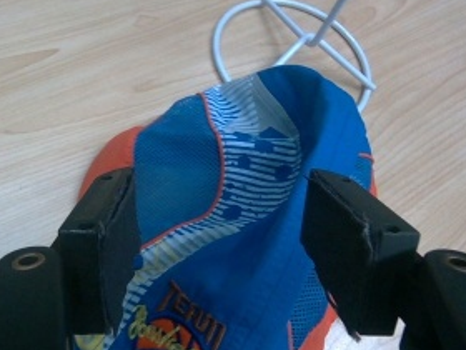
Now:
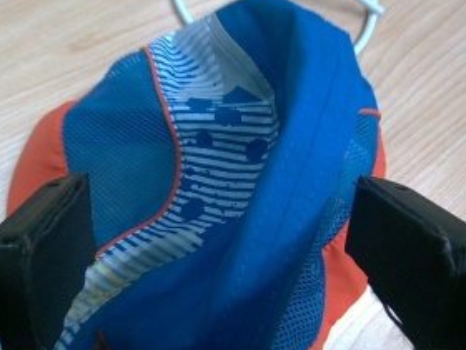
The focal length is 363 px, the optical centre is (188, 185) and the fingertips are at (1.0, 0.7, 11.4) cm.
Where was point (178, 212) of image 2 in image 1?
[221, 214]
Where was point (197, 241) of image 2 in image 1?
[238, 231]
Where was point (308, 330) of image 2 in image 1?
[318, 307]
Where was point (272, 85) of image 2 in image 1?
[297, 127]
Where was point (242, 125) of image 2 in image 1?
[274, 154]
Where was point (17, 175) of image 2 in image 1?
[87, 179]
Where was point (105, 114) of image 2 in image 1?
[170, 136]
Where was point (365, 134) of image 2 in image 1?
[362, 171]
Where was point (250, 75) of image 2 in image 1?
[281, 119]
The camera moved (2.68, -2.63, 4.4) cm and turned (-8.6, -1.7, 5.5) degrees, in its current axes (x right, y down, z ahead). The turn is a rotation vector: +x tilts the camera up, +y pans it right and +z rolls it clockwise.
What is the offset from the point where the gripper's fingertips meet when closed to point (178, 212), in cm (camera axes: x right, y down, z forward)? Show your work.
Same point in image 1: (221, 214)
Lens distortion: small
Corrected for the turn = (221, 214) rotated by (8.6, 1.7, -5.5) degrees = (232, 156)
Parallax in y = 156 − 212 = -56 px
Pixels from centre = 156 − 185 = -29 px
Depth = (focal length × move down − pixels from centre × move ahead) / parallax = (363 × (-2.63) − (-29) × 4.4) / (-56) = (-954.69 − (-127.6)) / (-56) = -827.09 / (-56) = 14.8 cm
Right of the camera = (x − centre x) × depth / focal length = (178 − 188) × 14.8 / 363 = -0.4 cm
Down from the camera = (y − centre y) × depth / focal length = (212 − 185) × 14.8 / 363 = 1.1 cm
Offset = (right, down, depth) − fingertips = (-0.4, 1.1, 14.8) − (1.0, 0.7, 11.4) = (-1.4, 0.4, 3.4) cm
Between the fingers? no
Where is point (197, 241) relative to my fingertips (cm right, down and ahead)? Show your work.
Same point in image 1: (238, 231)
Lens distortion: small
Corrected for the turn = (238, 231) rotated by (8.6, 1.7, -5.5) degrees = (250, 171)
Parallax in y = 171 − 241 = -70 px
Pixels from centre = 171 − 185 = -14 px
Depth = (focal length × move down − pixels from centre × move ahead) / parallax = (363 × (-2.63) − (-14) × 4.4) / (-70) = (-954.69 − (-61.6)) / (-70) = -893.09 / (-70) = 12.8 cm
Right of the camera = (x − centre x) × depth / focal length = (197 − 188) × 12.8 / 363 = 0.3 cm
Down from the camera = (y − centre y) × depth / focal length = (241 − 185) × 12.8 / 363 = 2.0 cm
Offset = (right, down, depth) − fingertips = (0.3, 2.0, 12.8) − (1.0, 0.7, 11.4) = (-0.7, 1.3, 1.4) cm
Between the fingers? maybe
